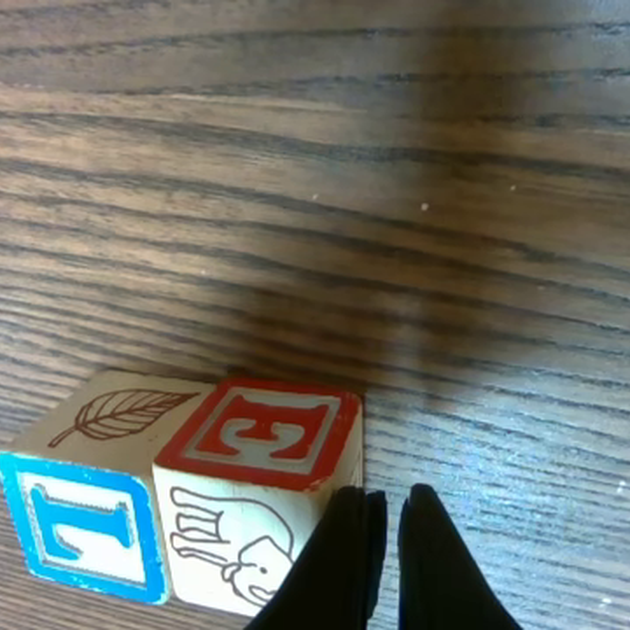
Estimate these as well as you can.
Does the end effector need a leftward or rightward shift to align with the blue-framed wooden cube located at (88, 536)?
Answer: Left
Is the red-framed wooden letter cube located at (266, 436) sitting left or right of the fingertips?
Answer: Left
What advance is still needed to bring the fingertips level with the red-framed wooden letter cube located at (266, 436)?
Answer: 0.009 m
